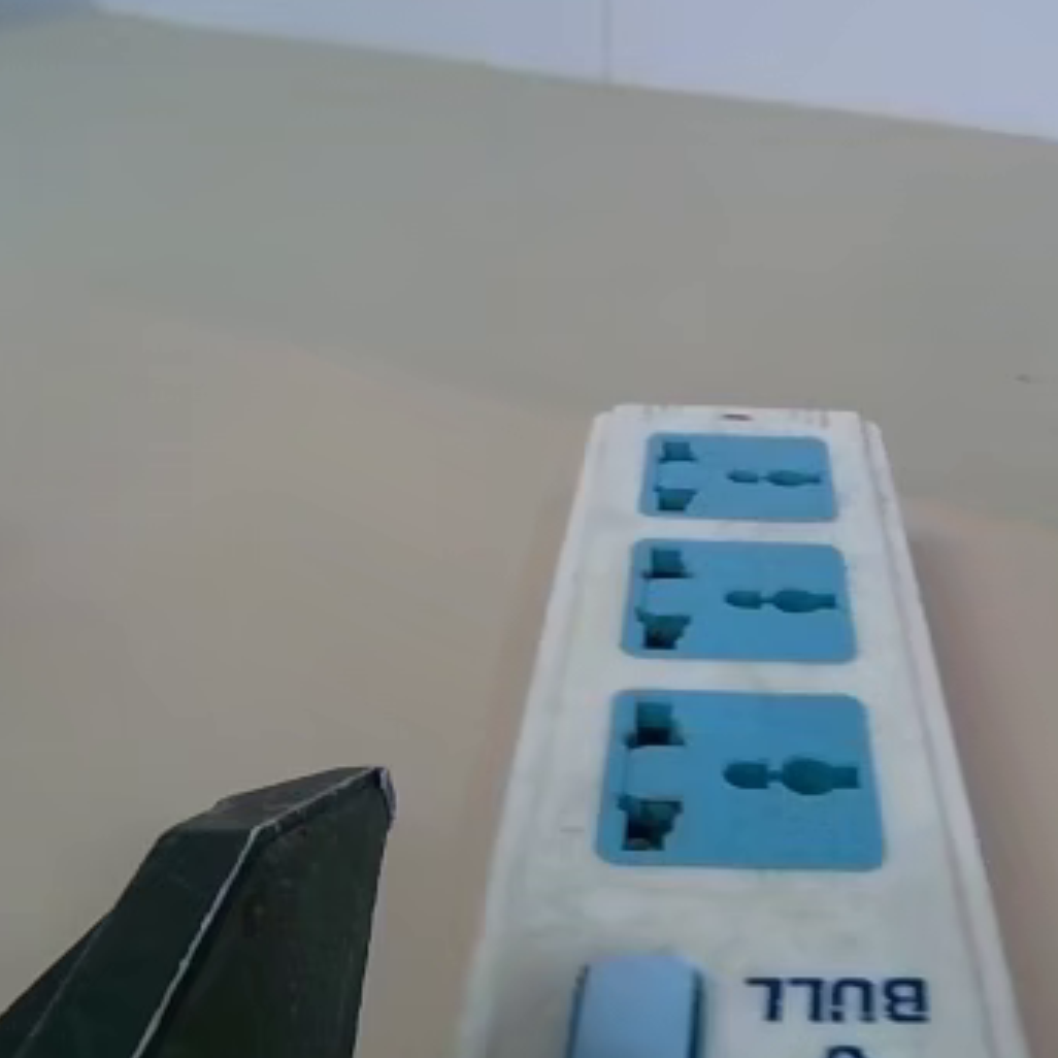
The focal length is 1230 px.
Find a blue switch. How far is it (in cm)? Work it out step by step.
Location: (638, 1000)
Edges: (572, 1041), (698, 1046)
Size in the image = sqrt((698 - 572)^2 + (1046 - 1041)^2) = 126 px
Physical size: about 1.3 cm
Depth = focal length * physical size / size in the image = 1230 * 1.3 / 126 = 12.7 cm
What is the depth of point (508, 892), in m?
0.14
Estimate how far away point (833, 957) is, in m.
0.14
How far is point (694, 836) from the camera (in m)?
0.15
